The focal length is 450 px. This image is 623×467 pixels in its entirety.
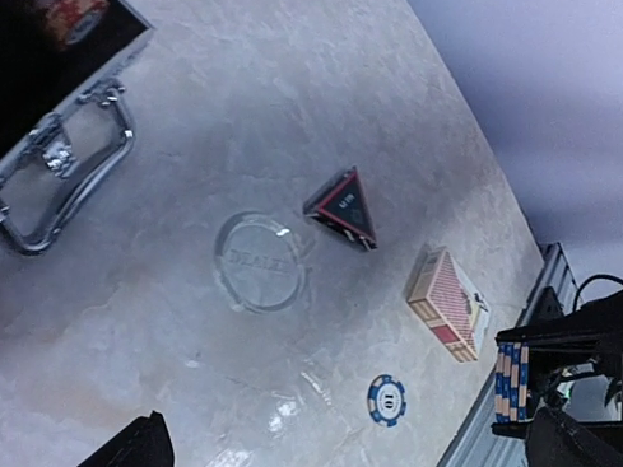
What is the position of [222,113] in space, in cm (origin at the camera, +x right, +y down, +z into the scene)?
(-6.3, -8.3, 30.4)

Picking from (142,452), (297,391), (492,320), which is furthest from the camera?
(492,320)

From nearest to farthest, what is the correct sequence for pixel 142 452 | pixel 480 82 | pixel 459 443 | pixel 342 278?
pixel 142 452 → pixel 342 278 → pixel 459 443 → pixel 480 82

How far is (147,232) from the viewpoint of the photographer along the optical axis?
246 millimetres

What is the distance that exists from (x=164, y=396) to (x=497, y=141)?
1.925 ft

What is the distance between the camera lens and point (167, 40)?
0.950ft

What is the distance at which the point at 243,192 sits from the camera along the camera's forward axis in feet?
0.974

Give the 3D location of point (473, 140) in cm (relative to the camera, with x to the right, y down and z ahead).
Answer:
(20.6, -11.9, 54.3)

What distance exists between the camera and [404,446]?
1.050 ft

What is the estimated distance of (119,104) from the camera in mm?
230

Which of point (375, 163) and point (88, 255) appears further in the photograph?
point (375, 163)

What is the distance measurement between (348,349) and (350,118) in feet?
0.662

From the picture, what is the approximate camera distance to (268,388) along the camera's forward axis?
0.870ft

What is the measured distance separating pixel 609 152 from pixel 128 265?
0.602m

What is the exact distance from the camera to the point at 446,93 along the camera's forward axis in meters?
0.535

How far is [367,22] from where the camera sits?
46.5 centimetres

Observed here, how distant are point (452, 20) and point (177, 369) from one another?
1.975 ft

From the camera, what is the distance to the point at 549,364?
1.502 ft

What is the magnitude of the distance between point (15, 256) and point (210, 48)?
0.671 ft

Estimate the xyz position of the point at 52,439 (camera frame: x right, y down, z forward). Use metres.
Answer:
(-0.128, 0.101, 0.180)

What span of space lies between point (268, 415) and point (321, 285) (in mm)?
100

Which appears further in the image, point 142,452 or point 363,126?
point 363,126

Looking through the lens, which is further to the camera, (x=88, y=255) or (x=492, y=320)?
(x=492, y=320)
